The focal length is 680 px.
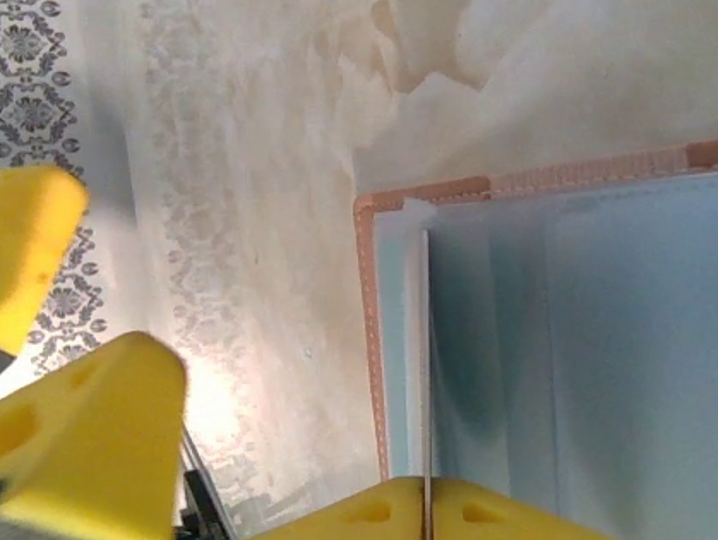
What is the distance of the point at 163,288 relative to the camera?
1.741ft

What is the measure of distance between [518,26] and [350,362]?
0.380 feet

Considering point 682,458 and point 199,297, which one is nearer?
point 682,458

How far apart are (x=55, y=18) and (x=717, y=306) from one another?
2.169 ft

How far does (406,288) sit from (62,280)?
604 millimetres

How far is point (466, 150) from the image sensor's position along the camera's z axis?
12.5 cm

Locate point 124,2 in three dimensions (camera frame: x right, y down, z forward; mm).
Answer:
(-166, -190, 492)

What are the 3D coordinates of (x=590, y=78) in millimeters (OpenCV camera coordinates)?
(33, -28, 93)

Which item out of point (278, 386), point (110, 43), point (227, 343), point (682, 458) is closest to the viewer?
point (682, 458)

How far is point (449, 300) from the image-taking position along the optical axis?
0.414ft

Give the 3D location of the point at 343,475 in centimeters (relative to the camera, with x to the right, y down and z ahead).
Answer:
(-0.5, 6.6, 21.9)

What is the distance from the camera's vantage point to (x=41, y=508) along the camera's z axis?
0.359ft

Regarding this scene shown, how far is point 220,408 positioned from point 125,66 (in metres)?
0.293

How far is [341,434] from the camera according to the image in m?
0.215

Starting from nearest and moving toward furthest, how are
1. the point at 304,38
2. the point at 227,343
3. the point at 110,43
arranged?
the point at 304,38 → the point at 227,343 → the point at 110,43

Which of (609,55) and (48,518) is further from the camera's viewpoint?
(48,518)

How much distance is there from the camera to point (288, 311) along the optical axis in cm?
24.4

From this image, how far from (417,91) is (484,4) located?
2.8 centimetres

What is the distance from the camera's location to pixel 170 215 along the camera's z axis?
45.2 centimetres

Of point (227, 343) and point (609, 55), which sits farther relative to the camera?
point (227, 343)

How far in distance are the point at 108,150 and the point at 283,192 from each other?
488 millimetres

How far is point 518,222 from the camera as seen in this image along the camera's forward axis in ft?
0.353

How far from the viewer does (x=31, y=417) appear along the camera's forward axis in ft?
0.404
